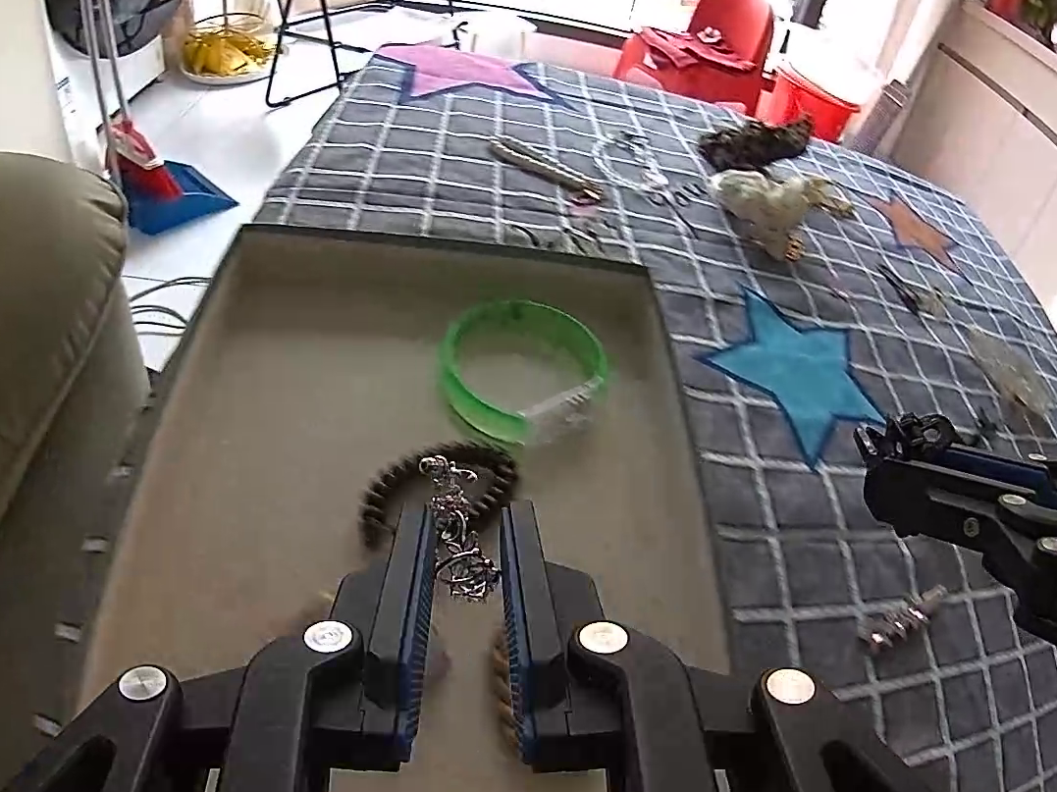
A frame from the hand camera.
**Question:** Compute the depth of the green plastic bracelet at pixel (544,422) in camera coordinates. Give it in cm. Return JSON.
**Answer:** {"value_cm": 24.9}

